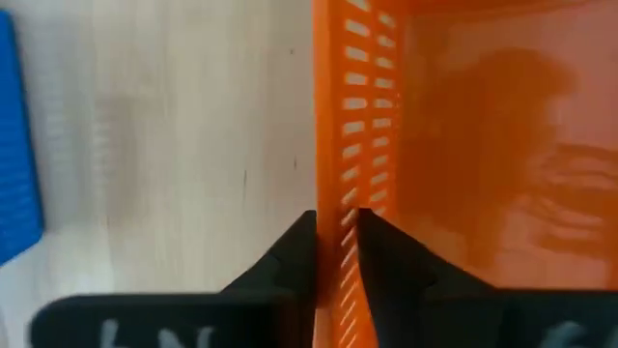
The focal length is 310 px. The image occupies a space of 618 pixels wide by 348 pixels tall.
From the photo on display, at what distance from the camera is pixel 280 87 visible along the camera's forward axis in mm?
133

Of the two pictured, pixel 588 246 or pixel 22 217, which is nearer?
pixel 588 246

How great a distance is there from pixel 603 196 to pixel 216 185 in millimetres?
154

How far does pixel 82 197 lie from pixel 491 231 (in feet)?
0.678

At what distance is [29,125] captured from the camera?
0.173 m

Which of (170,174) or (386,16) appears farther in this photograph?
(170,174)

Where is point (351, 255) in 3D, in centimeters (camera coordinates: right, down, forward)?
(1.3, 2.4, 9.4)

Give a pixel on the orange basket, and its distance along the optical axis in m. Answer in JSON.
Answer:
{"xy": [463, 145], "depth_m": 0.118}

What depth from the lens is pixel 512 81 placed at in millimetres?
110

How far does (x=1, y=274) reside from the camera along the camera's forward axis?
20.7 cm

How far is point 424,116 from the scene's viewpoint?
0.393ft

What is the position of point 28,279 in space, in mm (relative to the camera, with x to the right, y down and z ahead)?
(-182, 68, 201)

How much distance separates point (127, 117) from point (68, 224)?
0.081 m

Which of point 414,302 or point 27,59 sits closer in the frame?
point 414,302

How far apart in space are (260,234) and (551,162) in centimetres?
12.2

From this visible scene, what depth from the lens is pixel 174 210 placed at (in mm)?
160

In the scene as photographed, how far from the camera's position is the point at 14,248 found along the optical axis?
16.8 cm

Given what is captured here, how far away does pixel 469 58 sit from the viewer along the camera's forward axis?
112 mm
